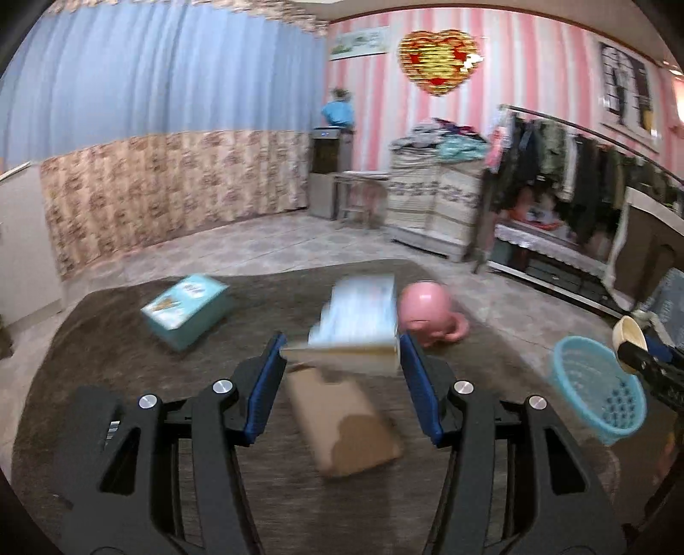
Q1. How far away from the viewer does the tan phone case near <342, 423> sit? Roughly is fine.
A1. ~0.2 m

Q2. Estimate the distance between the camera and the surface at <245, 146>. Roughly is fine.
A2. ~2.3 m

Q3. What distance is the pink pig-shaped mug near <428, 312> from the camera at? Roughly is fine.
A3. ~0.3 m

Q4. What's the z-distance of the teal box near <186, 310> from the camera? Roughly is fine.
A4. ~0.3 m

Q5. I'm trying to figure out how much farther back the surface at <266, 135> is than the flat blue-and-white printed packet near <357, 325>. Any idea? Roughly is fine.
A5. ~2.3 m

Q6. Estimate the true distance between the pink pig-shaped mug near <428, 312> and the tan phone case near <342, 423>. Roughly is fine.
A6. ~0.2 m

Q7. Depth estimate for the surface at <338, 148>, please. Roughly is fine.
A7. ~2.6 m

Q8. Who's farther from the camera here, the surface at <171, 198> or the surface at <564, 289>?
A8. the surface at <171, 198>

